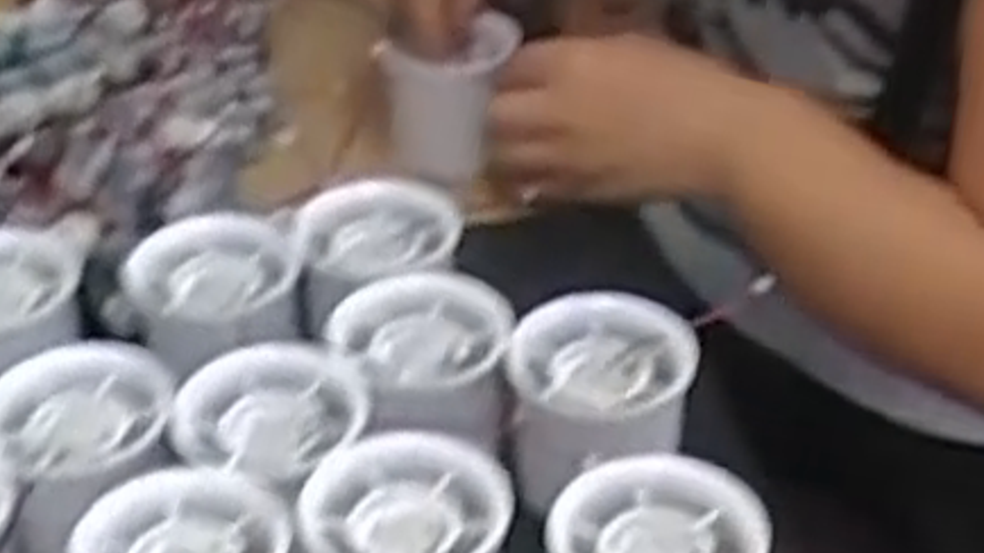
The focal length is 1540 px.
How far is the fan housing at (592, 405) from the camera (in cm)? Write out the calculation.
Edge pixels: (543, 304), (543, 518)
Real size ≈ 6.8 cm
Apparent size = 518 − 304 = 214 px
Distance from the camera = focal length × real size / apparent size = 1540 × 6.8 / 214 = 48.9 cm
